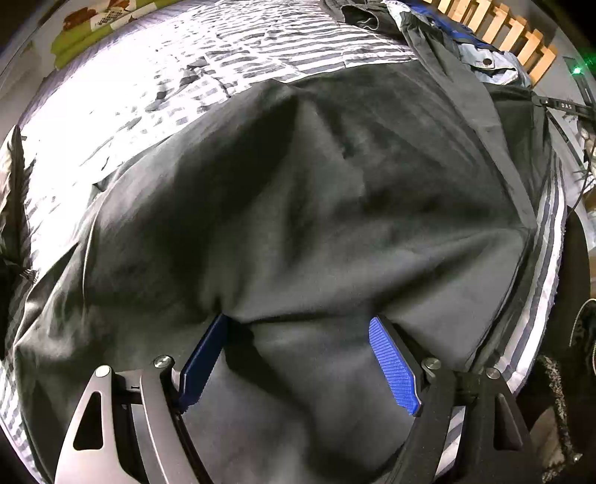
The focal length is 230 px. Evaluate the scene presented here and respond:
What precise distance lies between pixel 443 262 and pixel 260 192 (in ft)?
0.402

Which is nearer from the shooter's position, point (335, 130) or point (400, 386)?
point (400, 386)

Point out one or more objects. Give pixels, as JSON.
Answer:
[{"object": "striped bed cover", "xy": [123, 97]}]

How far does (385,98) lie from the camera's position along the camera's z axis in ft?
0.531

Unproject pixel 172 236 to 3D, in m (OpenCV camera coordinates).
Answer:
(-0.071, -0.009, 0.115)

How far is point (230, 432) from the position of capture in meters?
0.095

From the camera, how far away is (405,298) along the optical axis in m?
0.121

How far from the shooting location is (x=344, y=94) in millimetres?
156

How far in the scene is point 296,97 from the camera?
0.133 meters

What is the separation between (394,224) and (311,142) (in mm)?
74

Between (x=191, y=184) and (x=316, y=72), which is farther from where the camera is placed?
(x=316, y=72)

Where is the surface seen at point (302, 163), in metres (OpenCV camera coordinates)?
(0.002, -0.055, 0.134)

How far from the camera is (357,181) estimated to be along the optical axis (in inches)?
5.22

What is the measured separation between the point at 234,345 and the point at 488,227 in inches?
7.91

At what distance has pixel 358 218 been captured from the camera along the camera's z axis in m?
0.129

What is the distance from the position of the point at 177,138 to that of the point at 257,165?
0.187 feet

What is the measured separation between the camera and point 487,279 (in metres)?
0.126

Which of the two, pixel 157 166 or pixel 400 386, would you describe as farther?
pixel 157 166
